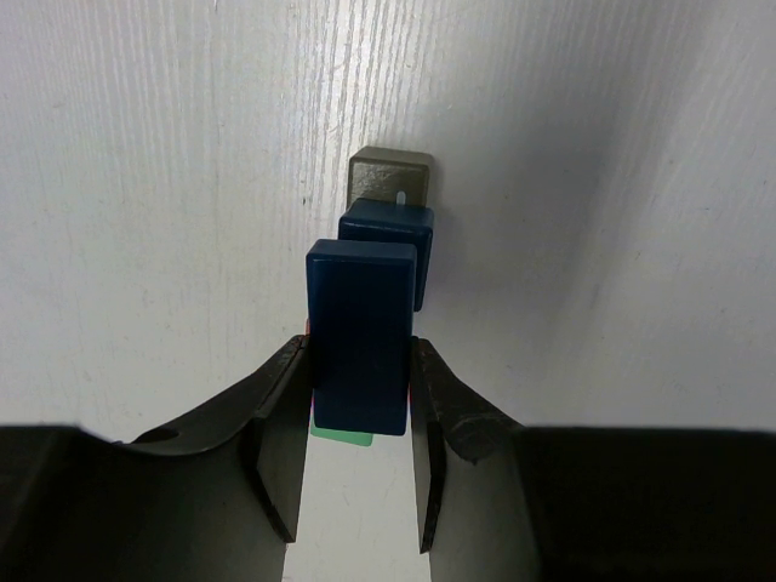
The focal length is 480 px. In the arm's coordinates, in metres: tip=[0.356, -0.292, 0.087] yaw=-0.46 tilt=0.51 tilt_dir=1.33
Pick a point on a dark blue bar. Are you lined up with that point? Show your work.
Dark blue bar: pixel (359, 281)
Where the gripper would land: (361, 349)
Offset right in the picture ≈ 0.001 m
Offset up in the picture ≈ 0.026 m
Picture right, in the arm's axes = (cos(yaw), sin(yaw)) = (cos(-0.46), sin(-0.46)) = (0.896, -0.444)
Picture up, in the arm's axes = (-sin(yaw), cos(yaw)) = (0.444, 0.896)
Move = offset right · picture right + offset up · picture up = 0.001 · (0.896, -0.444) + 0.026 · (0.444, 0.896) = (0.012, 0.023) m
Target = tip + move = (0.356, -0.292) + (0.012, 0.023) = (0.368, -0.269) m
Distance to move = √(0.012² + 0.023²) = 0.026 m
Lined up (within 0.02 m)? 0.026 ≥ 0.02, so no
